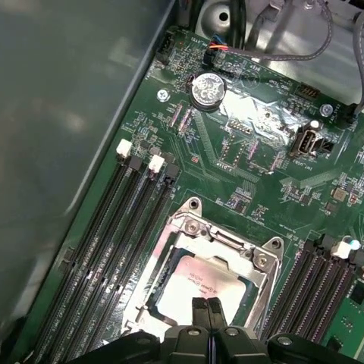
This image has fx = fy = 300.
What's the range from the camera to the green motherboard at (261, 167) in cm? 18
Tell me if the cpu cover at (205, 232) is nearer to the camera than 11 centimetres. No.
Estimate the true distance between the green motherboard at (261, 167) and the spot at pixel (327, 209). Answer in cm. 5
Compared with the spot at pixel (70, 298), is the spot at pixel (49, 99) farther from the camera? No.
